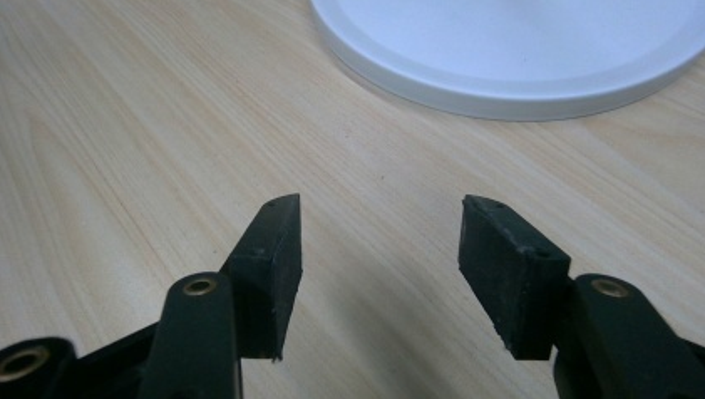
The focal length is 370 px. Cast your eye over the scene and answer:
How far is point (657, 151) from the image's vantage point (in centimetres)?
14.2

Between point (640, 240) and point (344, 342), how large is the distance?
0.357 ft

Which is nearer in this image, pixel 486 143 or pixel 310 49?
pixel 486 143

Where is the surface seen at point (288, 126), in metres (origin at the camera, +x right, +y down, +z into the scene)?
(-0.028, -0.033, 0.163)

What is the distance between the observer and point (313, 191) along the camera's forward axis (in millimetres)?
146

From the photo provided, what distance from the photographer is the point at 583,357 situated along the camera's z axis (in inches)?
2.37

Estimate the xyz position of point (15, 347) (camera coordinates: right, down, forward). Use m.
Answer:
(-0.052, 0.023, 0.056)

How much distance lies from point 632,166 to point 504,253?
10.4 cm

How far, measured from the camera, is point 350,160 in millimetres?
152

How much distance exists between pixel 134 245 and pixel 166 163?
38mm

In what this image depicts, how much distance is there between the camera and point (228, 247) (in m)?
0.14

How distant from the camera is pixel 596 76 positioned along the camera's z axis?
0.486 ft

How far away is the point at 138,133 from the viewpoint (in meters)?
0.17

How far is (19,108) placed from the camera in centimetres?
18.2

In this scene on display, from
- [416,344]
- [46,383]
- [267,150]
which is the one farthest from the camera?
[267,150]

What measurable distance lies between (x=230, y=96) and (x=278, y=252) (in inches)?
4.97

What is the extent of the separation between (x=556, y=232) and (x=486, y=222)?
0.214 feet

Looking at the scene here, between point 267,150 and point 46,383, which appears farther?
point 267,150

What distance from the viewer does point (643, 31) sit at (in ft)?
0.52

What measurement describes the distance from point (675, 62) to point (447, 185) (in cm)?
10.6

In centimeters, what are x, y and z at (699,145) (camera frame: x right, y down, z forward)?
(13.6, -2.1, 14.2)

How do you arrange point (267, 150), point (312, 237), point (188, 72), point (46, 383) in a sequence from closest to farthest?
point (46, 383) < point (312, 237) < point (267, 150) < point (188, 72)

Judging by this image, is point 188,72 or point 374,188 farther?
point 188,72
